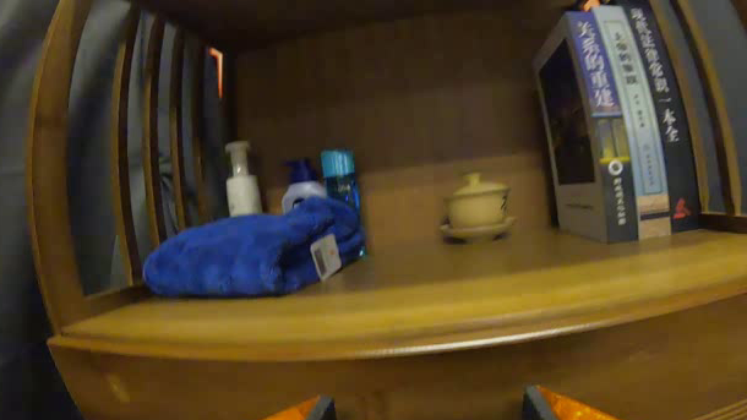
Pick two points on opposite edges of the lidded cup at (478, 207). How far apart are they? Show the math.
Actual span: about 7.3 cm
Edges: (446, 207), (507, 207)
Span in pixels = 507 - 446 = 61 px
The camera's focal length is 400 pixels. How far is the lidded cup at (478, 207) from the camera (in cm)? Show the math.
Depth = focal length * actual span / span in pixels = 400 * 7.3 / 61 = 47.9 cm
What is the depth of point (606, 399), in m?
0.17
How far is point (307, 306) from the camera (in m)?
0.26
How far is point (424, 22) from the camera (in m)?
0.54
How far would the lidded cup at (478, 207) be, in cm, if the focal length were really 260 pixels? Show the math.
Depth = focal length * actual span / span in pixels = 260 * 7.3 / 61 = 31.1 cm
